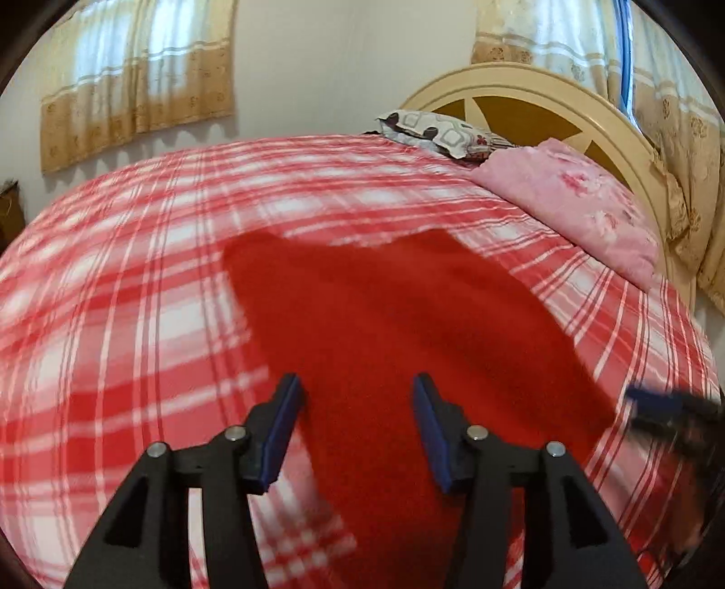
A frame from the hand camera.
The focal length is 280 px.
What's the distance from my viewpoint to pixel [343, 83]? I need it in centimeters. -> 145.5 cm
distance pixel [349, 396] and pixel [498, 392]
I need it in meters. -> 0.093 m
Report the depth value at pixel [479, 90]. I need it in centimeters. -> 79.8 cm
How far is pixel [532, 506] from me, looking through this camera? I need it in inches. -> 2.1 in
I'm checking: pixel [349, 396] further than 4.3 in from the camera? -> yep
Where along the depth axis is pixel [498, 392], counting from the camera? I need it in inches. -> 6.0 in
